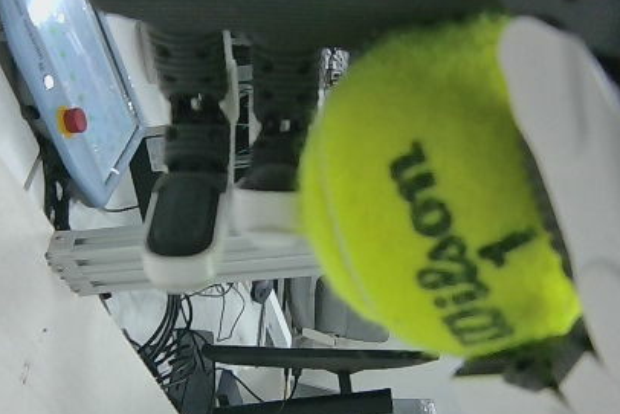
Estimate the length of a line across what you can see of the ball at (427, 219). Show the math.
Physical size ≈ 5.0 cm
Edges: (381, 42), (464, 357)
Size in the image = √((464 − 381)² + (357 − 42)²) = 326 px
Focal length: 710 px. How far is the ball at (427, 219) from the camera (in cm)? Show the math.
Distance from the camera = focal length × physical size / size in the image = 710 × 5.0 / 326 = 10.9 cm
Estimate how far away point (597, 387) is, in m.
0.092
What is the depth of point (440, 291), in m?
0.104
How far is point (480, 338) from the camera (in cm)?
10.7
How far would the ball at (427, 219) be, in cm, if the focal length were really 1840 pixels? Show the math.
Distance from the camera = focal length × physical size / size in the image = 1840 × 5.0 / 326 = 28.2 cm
